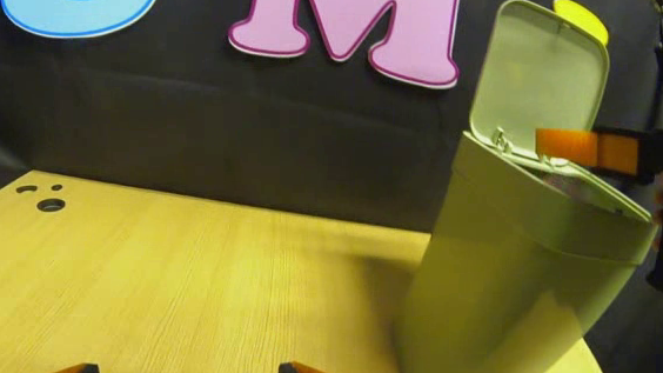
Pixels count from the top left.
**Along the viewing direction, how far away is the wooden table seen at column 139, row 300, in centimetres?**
I'd estimate 40.2 centimetres.

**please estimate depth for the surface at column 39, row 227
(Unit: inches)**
It's roughly 18.4 inches from the lens.

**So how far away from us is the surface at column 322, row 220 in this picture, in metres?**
Approximately 0.745 metres.

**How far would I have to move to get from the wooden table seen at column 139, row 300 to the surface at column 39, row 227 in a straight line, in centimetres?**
roughly 25.6 centimetres

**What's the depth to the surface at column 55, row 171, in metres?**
It's roughly 0.586 metres from the lens.

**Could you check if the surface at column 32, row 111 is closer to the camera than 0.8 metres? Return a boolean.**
True

